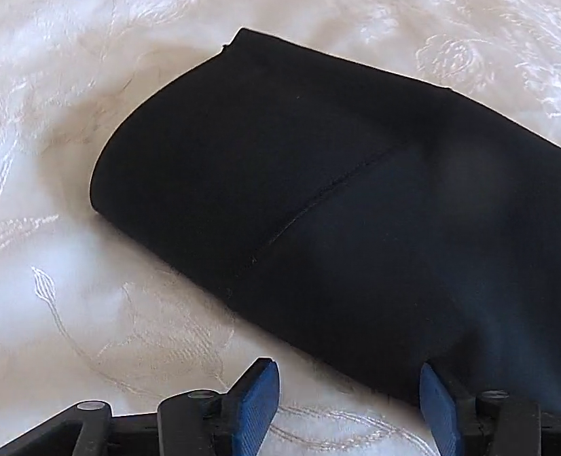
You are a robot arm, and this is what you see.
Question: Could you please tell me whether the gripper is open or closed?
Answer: It is open.

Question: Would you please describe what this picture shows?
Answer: A piece of black fabric with a visible seam lies on a pale, patterned cloth, with two dark gripper fingers with blue pads at the bottom of the view.

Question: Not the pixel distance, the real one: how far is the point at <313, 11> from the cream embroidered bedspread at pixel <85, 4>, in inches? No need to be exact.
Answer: Close to 6 inches.

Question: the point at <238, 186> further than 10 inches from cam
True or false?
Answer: false

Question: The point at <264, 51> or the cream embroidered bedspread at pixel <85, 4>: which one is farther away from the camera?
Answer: I think the cream embroidered bedspread at pixel <85, 4>.

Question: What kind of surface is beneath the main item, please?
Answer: A pale, shiny cloth with a floral pattern.

